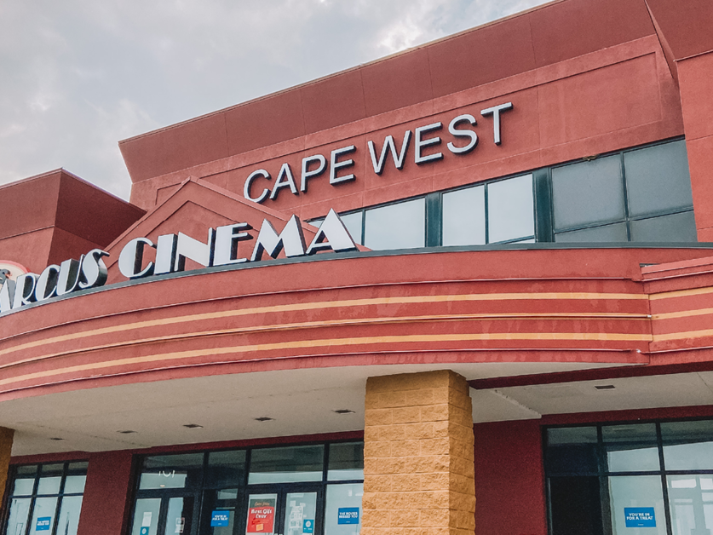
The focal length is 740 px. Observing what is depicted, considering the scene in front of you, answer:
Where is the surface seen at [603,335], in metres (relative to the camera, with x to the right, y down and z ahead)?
(3.45, 0.94, 10.18)

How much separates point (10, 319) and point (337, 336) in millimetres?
7135

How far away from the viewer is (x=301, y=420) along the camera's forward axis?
15227 mm

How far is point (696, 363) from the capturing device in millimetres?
9956

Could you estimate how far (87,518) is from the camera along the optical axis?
63.7ft

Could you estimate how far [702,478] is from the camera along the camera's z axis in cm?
1263

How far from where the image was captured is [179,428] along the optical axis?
54.3 feet

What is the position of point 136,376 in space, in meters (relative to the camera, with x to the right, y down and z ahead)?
(-3.56, 1.76, 12.11)

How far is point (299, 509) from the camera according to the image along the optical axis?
16.7 metres

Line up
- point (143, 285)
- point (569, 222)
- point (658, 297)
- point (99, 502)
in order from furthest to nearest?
1. point (99, 502)
2. point (569, 222)
3. point (143, 285)
4. point (658, 297)

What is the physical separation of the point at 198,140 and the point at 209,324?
10983 millimetres

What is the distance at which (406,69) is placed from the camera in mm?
17843

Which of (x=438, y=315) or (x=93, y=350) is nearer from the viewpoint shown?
(x=438, y=315)

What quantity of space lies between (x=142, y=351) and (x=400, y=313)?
174 inches

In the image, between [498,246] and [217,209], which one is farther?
[217,209]

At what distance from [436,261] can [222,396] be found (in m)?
4.80

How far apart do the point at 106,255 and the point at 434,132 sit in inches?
313

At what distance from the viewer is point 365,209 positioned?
59.8 feet

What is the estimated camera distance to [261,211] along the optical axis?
588 inches

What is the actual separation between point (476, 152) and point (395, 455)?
326 inches

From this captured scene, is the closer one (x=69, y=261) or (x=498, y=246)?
(x=498, y=246)

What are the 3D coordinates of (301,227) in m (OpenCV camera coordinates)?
(-0.91, -0.67, 12.16)

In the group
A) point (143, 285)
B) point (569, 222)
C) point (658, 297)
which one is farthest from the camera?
point (569, 222)
